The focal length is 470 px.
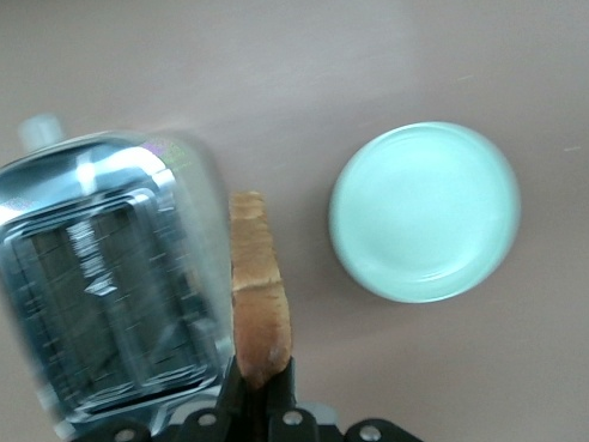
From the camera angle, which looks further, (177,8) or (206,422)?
(177,8)

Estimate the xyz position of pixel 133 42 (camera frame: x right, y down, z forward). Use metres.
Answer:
(-0.173, -0.192, 0.488)

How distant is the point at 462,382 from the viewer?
56.8cm

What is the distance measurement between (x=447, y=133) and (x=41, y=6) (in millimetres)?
454

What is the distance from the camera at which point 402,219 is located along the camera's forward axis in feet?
1.71

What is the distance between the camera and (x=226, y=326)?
0.36m

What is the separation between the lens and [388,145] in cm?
49.3

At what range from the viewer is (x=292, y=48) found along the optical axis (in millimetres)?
491

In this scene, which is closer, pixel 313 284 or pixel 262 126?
pixel 262 126

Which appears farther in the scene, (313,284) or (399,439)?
(313,284)

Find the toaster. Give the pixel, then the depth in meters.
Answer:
(96,286), 0.354 meters

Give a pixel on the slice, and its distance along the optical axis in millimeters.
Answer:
(261, 297), 141 millimeters

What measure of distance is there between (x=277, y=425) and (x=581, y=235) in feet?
1.76

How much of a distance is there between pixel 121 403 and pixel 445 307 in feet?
1.20

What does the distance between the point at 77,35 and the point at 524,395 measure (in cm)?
66.5

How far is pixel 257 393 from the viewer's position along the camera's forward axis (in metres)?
0.14

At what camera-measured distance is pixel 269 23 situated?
48.6 centimetres

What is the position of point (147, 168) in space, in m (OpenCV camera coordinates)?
(-0.107, -0.038, 0.335)

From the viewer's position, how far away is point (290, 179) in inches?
20.45
